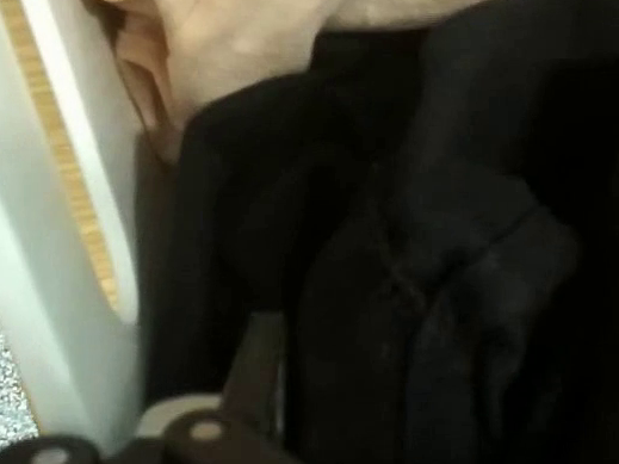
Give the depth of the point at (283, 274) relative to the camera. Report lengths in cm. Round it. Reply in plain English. Looking through the camera, the point at (283, 274) is about 17 cm away.
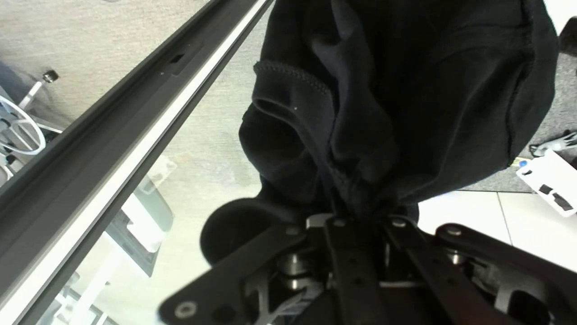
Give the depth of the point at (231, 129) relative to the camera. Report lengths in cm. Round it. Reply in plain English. Looking through the camera, the point at (231, 129) is about 196 cm away.
